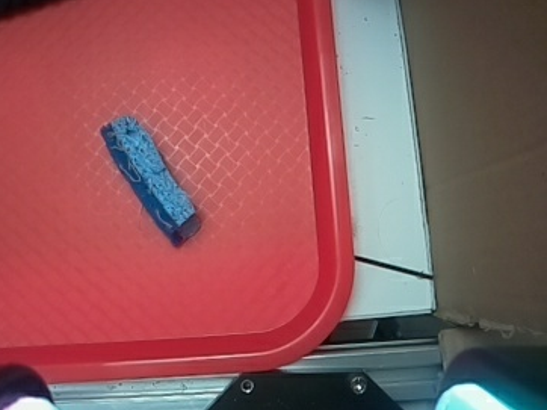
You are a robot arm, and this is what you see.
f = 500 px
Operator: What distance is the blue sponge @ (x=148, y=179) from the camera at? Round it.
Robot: around 0.26 m
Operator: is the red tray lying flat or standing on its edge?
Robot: lying flat
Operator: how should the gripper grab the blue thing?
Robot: pinch across its narrow middle
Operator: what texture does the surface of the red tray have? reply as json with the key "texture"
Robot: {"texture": "woven crosshatch"}
